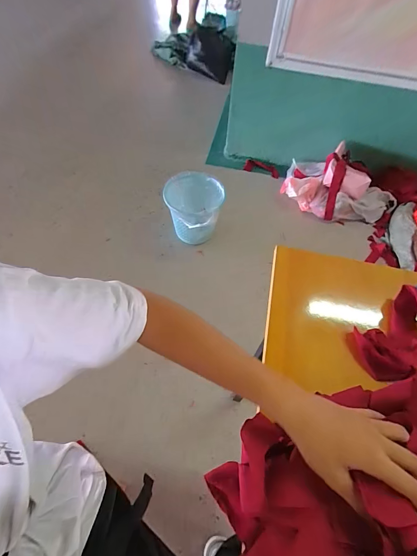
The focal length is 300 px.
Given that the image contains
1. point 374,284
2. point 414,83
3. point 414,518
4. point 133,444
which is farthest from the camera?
point 414,83

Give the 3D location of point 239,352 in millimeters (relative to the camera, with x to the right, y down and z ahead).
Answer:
(37, 90, 361)

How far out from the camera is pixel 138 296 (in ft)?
1.218

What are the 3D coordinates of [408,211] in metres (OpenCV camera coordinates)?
(0.927, -0.310, 1.381)

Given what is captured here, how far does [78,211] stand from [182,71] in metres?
1.353

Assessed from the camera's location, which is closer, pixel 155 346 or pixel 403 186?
pixel 155 346

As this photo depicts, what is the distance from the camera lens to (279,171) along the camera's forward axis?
1708mm

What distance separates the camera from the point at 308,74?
4.513 feet

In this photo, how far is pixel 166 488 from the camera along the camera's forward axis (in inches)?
36.58

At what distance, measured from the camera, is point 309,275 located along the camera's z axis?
1.807 feet

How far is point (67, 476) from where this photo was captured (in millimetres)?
434

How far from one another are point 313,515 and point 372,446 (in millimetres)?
93

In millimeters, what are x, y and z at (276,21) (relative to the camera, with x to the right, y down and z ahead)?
(289, -1095, 1274)

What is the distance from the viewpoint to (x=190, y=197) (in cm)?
142.2

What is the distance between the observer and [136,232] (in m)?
1.466

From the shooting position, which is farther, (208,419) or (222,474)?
(208,419)

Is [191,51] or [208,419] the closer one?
[208,419]

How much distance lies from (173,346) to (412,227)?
1.434m

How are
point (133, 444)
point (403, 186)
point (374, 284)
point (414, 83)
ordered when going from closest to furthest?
point (374, 284) → point (133, 444) → point (414, 83) → point (403, 186)

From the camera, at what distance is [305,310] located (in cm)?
56.1

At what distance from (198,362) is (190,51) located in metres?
2.271

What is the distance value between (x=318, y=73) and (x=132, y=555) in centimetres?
173.2

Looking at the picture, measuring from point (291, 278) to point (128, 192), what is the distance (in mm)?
1337
